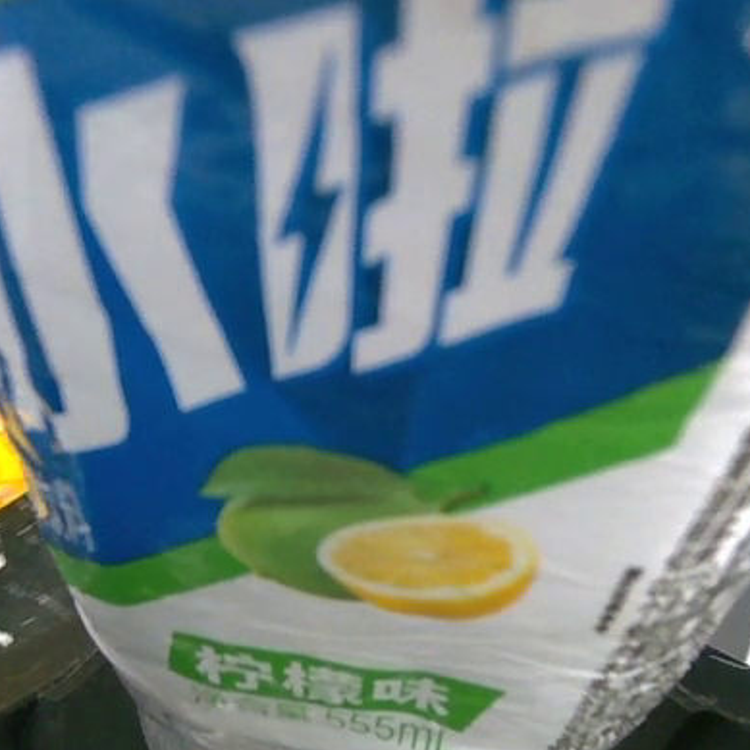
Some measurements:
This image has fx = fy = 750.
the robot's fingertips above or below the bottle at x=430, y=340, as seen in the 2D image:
below
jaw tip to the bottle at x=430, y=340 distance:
10.5cm
